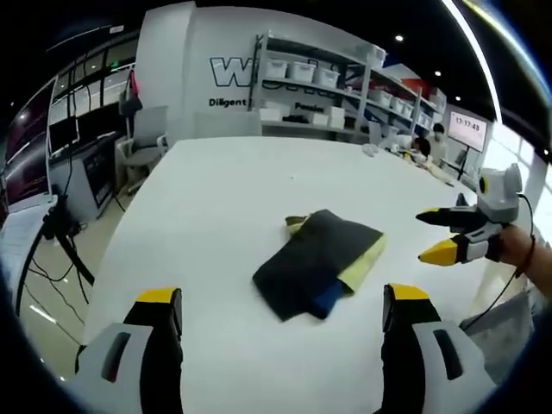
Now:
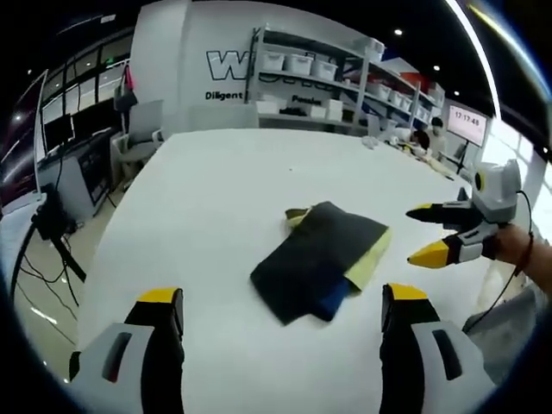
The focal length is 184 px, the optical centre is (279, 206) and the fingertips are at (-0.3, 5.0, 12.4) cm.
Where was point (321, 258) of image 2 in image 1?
[317, 262]
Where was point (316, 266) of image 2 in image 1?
[312, 269]
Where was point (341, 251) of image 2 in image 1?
[336, 255]
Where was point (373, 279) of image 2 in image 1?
[366, 281]
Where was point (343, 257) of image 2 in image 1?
[337, 261]
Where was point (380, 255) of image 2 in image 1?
[375, 259]
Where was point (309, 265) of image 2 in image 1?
[305, 268]
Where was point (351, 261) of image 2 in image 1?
[345, 265]
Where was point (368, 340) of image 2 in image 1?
[367, 339]
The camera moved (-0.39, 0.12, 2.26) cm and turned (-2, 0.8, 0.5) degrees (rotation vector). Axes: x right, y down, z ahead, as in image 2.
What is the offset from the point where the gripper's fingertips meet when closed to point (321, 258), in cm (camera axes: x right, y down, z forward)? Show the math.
In image 1: (317, 262)
Lens distortion: small
Without the rotation = (317, 262) rotated by (2, -0.8, -0.5) degrees = (314, 255)
Shift in x = 314 - 321 = -7 px, too small to triangulate
Depth by eye ≈ 22.8 cm
Right of the camera ≈ 5.5 cm
Down from the camera ≈ 6.8 cm
Offset = (right, down, depth) - fingertips = (5.5, 6.8, 22.8) - (-0.3, 5.0, 12.4) = (5.8, 1.8, 10.4) cm
Is that point where the fingertips would close? no
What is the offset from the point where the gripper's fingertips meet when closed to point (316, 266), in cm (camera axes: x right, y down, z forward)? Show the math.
In image 1: (312, 269)
Lens distortion: small
Without the rotation = (312, 269) rotated by (2, -0.8, -0.5) degrees = (310, 261)
Shift in x = 310 - 316 = -6 px, too small to triangulate
Depth by eye ≈ 22.1 cm
Right of the camera ≈ 4.7 cm
Down from the camera ≈ 7.7 cm
Offset = (right, down, depth) - fingertips = (4.7, 7.7, 22.1) - (-0.3, 5.0, 12.4) = (5.0, 2.7, 9.7) cm
Is that point where the fingertips would close? no
